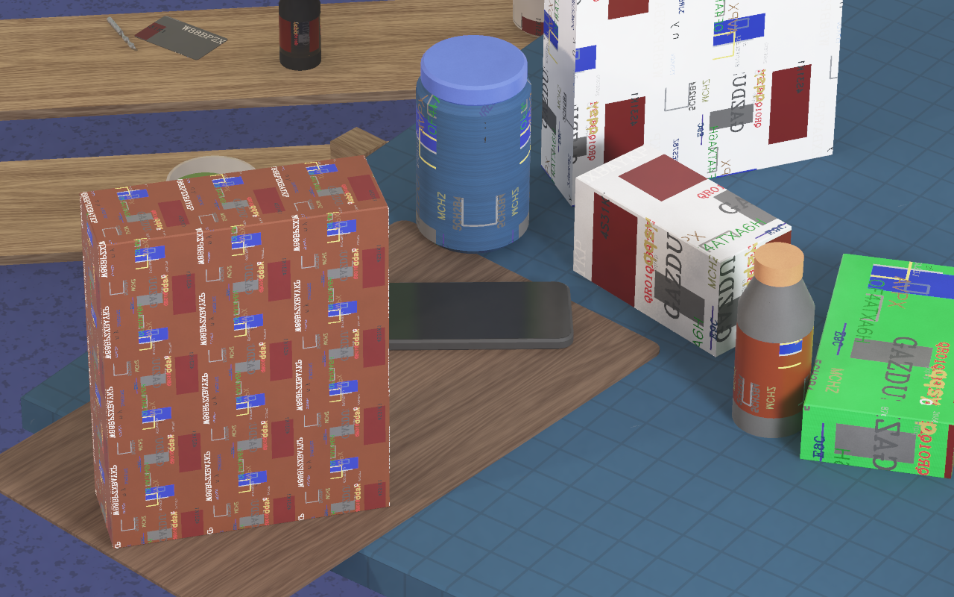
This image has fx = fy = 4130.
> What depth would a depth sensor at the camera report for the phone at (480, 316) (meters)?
2.65 m
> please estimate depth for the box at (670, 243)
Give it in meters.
2.63 m
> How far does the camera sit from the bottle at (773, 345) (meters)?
2.52 m
